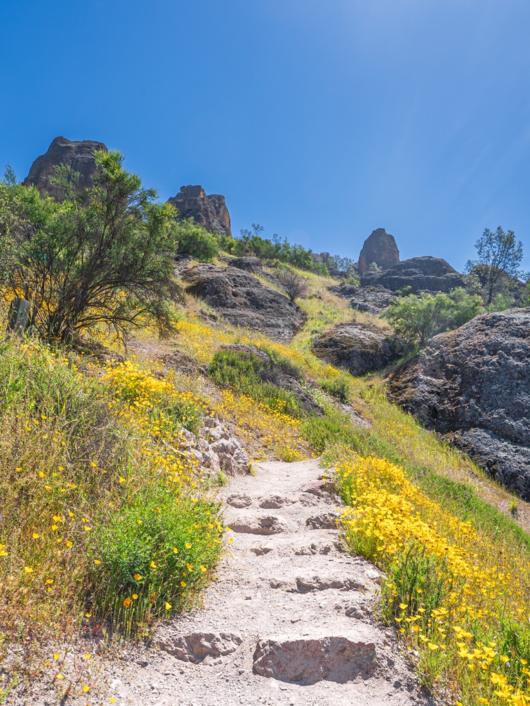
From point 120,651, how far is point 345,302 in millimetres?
31891

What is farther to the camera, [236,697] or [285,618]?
[285,618]

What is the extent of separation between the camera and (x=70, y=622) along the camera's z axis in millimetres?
2287

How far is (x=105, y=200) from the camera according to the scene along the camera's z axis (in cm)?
809

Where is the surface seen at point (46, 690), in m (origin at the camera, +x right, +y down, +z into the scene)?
(-1.12, 1.73, 1.88)

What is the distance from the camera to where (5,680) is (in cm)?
183

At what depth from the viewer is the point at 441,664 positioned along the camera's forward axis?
2248mm

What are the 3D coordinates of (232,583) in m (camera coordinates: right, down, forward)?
(-0.29, 2.12, 3.39)

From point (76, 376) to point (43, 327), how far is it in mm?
3512

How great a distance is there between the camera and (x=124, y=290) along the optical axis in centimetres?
915

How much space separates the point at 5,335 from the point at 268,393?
23.5 ft

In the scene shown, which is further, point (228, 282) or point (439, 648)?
point (228, 282)

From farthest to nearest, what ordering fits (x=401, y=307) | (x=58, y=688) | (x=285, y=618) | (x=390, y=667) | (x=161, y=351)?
1. (x=401, y=307)
2. (x=161, y=351)
3. (x=285, y=618)
4. (x=390, y=667)
5. (x=58, y=688)

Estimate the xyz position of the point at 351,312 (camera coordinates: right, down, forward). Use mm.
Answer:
(6683, -3115, 28438)

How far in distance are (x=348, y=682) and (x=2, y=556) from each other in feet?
7.66

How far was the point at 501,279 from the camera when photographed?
34.4 metres

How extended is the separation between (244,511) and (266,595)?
76.7 inches

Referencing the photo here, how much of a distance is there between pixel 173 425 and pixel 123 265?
14.6ft

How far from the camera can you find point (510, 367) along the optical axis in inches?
520

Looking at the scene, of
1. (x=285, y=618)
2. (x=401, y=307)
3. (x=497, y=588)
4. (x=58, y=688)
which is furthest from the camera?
(x=401, y=307)

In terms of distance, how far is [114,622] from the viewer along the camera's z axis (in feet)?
8.01

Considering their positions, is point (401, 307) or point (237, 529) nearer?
point (237, 529)

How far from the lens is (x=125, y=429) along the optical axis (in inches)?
176
